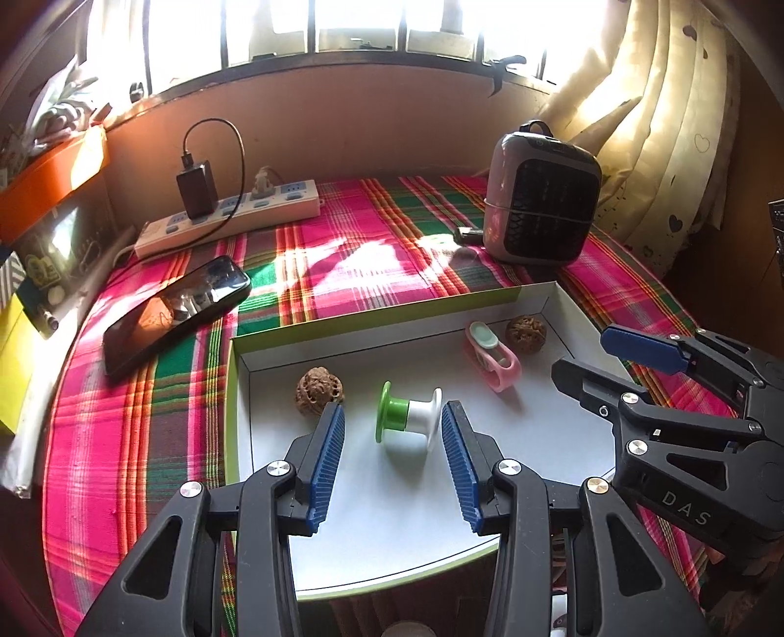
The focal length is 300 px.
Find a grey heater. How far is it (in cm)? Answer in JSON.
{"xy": [539, 196], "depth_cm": 22.6}
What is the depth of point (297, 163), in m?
0.416
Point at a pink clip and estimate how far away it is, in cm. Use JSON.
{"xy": [493, 360], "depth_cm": 17.9}
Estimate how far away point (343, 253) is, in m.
0.287
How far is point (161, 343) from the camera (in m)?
0.196
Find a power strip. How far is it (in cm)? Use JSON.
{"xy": [259, 214], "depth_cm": 31.2}
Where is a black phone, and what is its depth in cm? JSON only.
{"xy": [177, 309], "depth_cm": 21.5}
